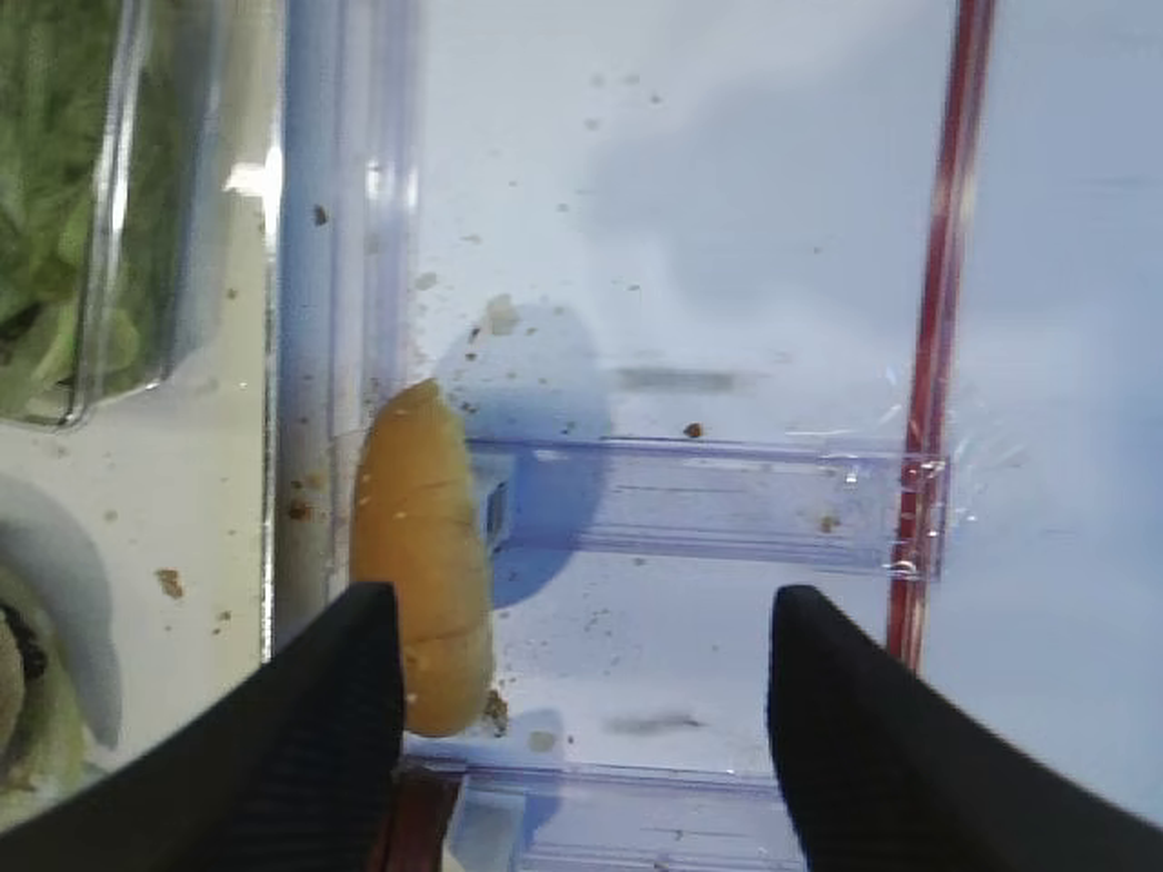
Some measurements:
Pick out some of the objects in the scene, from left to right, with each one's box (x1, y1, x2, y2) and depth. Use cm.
clear plastic container: [0, 0, 214, 427]; 22.5 cm
bread roll: [0, 610, 25, 759]; 25.5 cm
clear plastic container: [0, 0, 285, 772]; 28.5 cm
clear plastic container: [276, 0, 956, 868]; 26.7 cm
bread roll: [351, 380, 494, 738]; 19.7 cm
clear plastic container: [923, 0, 1163, 825]; 27.3 cm

